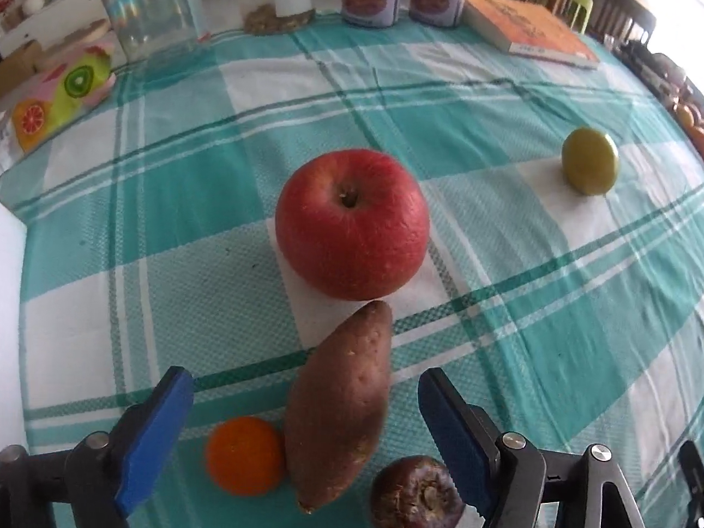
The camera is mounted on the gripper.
Would it be a mistake to say the red apple is farther from the camera than the fruit-print pack?
Answer:
yes
If the small orange seen at x=245, y=455 were in the middle of the frame, which direction, left or right, would the camera turn to put the dark brown round fruit seen at x=415, y=503 there instead?
Answer:
right
Counting pixel columns from the left edge, does the fruit-print pack come before the middle column?
Answer:
yes
Should a planner that only sees the right half of the picture be able to grasp the fruit-print pack?
Answer:
no
Which side edge of the image does the red apple fail to be nearer to than the small orange seen at x=245, y=455, right or left?
Answer:
left
